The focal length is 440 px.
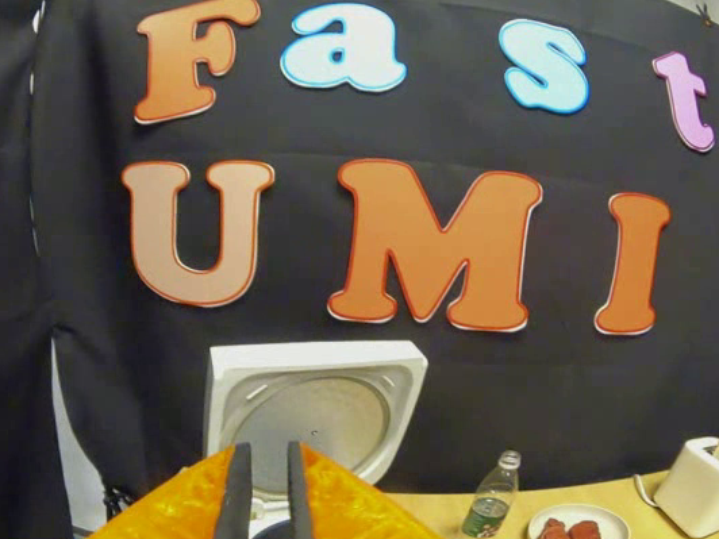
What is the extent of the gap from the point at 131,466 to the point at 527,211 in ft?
3.646

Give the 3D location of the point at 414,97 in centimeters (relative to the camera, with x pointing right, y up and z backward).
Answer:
(11.2, 35.0, -72.5)

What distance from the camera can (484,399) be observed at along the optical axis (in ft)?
2.492

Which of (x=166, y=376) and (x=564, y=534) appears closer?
(x=564, y=534)

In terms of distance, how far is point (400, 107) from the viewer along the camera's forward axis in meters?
0.726

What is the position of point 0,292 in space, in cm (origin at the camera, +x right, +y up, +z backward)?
(-67.1, -5.1, -60.7)

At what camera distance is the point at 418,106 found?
2.381 ft

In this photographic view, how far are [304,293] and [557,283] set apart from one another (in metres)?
0.467

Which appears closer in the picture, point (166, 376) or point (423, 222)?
point (423, 222)

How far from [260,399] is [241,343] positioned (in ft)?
1.371

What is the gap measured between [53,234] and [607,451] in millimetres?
1331

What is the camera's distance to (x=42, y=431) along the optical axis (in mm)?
719

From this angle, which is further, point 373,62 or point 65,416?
point 65,416

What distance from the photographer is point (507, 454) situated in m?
0.535

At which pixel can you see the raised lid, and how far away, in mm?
[315, 409], 414 mm

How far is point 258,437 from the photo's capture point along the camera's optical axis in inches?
15.42

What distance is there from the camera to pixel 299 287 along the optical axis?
0.750 meters

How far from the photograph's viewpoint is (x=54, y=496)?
0.725 m
